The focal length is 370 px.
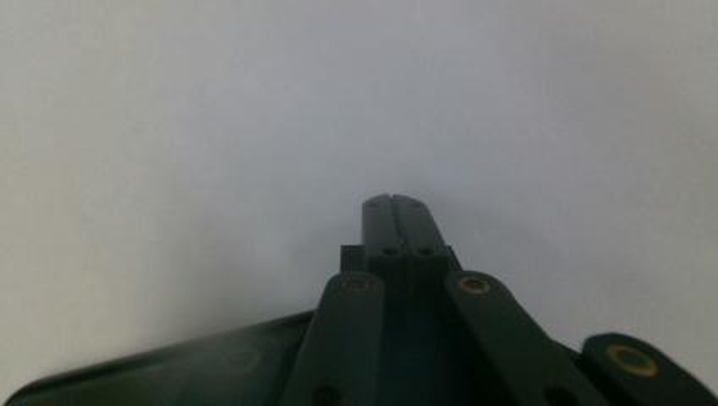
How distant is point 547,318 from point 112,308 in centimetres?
14.3

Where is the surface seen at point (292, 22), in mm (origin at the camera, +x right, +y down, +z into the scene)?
(-24, -65, 133)

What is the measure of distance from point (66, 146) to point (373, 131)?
0.390ft

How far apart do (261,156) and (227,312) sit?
0.054 meters

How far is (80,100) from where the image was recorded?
5.62 inches

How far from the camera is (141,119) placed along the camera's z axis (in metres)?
0.137

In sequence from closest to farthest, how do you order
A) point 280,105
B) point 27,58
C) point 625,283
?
point 625,283, point 280,105, point 27,58

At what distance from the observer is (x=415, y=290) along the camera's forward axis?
73mm

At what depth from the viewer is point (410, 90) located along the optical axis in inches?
4.82

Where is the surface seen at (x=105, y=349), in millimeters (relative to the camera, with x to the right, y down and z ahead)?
(-88, 51, 127)

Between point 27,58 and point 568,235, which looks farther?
point 27,58

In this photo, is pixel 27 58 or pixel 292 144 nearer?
pixel 292 144

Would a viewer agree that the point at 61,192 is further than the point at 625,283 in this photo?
Yes

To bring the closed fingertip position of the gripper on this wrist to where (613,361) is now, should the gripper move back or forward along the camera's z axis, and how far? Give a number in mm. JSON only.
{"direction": "back", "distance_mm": 59}

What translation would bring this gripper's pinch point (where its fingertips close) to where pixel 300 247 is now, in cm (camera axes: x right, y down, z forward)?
(-2.8, 0.8, 0.8)

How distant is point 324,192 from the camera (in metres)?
0.122

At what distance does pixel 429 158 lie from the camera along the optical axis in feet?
0.387

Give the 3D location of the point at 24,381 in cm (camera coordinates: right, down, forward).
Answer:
(-11.8, 6.3, 13.0)

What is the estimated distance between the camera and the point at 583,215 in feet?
0.355

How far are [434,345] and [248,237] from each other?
0.075 meters

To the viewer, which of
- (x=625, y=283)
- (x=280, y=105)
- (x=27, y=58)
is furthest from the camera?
(x=27, y=58)

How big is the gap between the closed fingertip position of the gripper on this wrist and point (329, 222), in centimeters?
2.0

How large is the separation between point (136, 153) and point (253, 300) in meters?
0.071

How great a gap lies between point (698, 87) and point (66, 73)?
221mm

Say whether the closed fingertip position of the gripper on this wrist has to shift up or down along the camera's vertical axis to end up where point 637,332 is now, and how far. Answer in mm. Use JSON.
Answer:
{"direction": "down", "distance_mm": 30}

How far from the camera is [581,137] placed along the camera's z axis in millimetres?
111

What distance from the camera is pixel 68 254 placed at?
13.4cm
